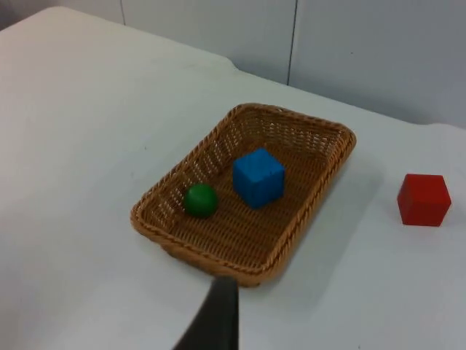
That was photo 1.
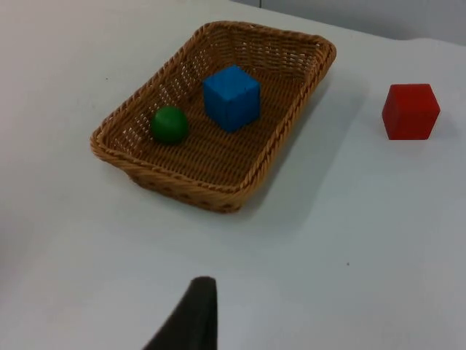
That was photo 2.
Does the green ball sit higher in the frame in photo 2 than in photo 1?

yes

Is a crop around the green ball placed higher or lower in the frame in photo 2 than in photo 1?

higher

